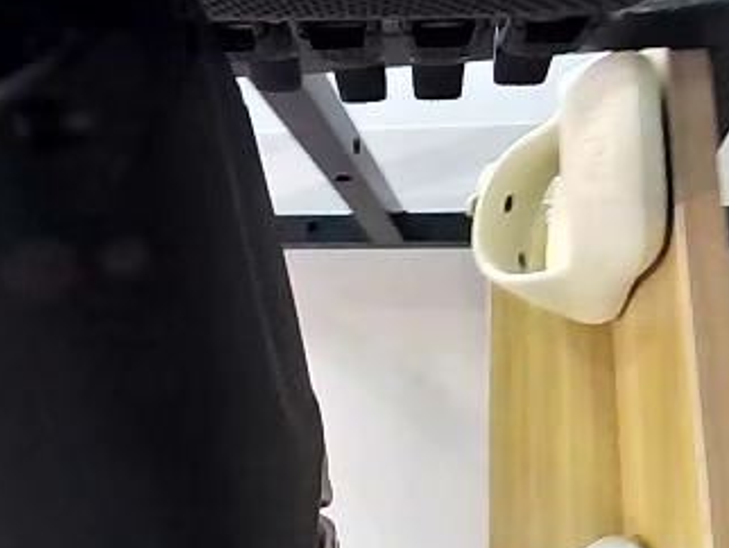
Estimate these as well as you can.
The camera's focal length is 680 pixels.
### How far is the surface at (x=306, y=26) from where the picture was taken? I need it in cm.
Somewhere near 8.7 cm.

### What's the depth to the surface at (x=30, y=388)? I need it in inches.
Its depth is about 1.9 in.

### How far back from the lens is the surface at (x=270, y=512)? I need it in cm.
Around 7.1 cm.

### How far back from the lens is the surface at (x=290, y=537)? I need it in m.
It's about 0.075 m away.

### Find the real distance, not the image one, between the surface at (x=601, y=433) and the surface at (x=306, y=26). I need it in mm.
About 356 mm.

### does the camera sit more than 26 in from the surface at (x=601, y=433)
No.

